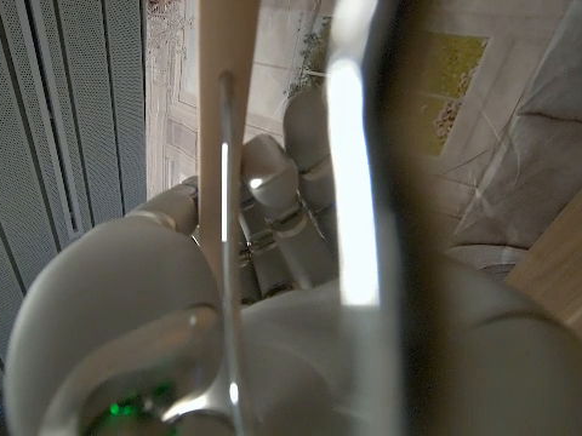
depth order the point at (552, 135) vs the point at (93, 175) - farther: The point at (93, 175).
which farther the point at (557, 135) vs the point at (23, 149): The point at (23, 149).
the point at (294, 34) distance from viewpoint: 45.0 centimeters.
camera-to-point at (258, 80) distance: 49.0 centimeters.
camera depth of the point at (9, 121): 91.3 centimeters.
